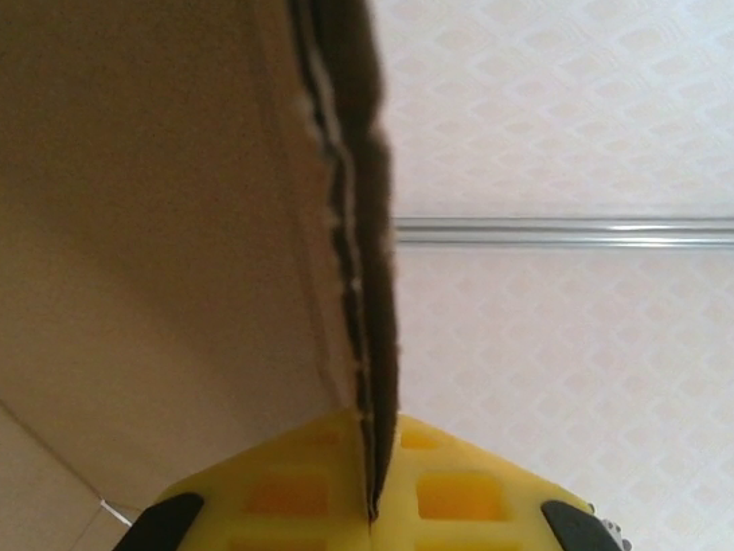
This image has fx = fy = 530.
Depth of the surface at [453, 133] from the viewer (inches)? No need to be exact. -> 22 inches
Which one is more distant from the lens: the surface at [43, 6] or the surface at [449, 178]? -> The surface at [449, 178]
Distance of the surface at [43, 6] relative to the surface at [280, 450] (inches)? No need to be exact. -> 3 inches
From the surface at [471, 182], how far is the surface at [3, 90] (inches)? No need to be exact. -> 24 inches
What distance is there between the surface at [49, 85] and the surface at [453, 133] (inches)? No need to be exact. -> 20 inches
